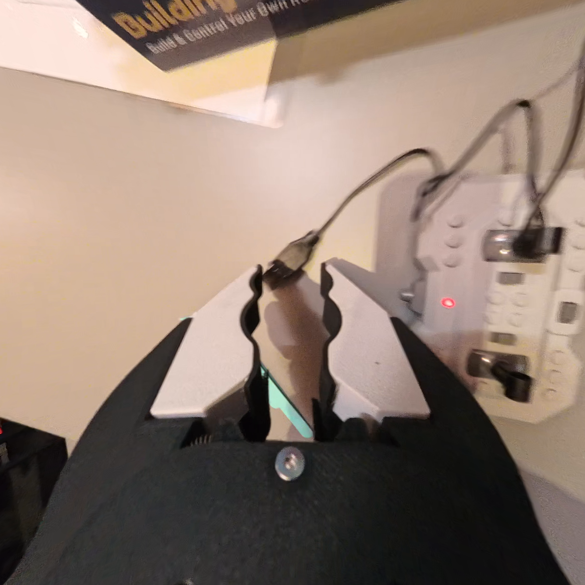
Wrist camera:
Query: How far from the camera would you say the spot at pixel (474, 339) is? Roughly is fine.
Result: 10 cm
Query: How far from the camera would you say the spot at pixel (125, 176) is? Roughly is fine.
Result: 19 cm
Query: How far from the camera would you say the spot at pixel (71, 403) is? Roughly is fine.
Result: 26 cm
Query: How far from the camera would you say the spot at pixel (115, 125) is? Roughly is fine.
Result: 19 cm
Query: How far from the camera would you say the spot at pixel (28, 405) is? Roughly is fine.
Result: 28 cm
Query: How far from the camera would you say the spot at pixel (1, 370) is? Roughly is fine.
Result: 29 cm
